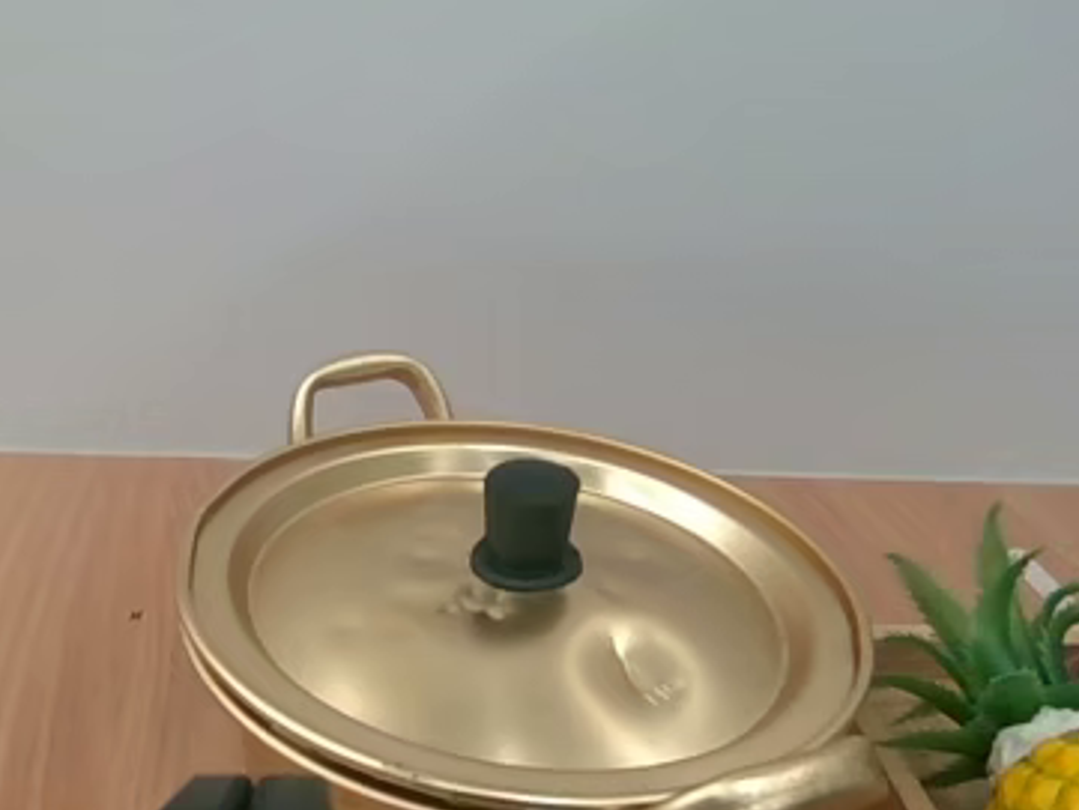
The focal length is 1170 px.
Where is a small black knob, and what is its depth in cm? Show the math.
Position in the image: (533, 527)
Opposite edges: (526, 458), (526, 590)
Size in pixels = 590 − 458 = 132 px
Real size ≈ 3.2 cm
Depth = focal length × real size / size in pixels = 1170 × 3.2 / 132 = 28.4 cm
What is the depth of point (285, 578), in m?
0.290
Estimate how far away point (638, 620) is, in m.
0.275
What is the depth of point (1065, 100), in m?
0.430
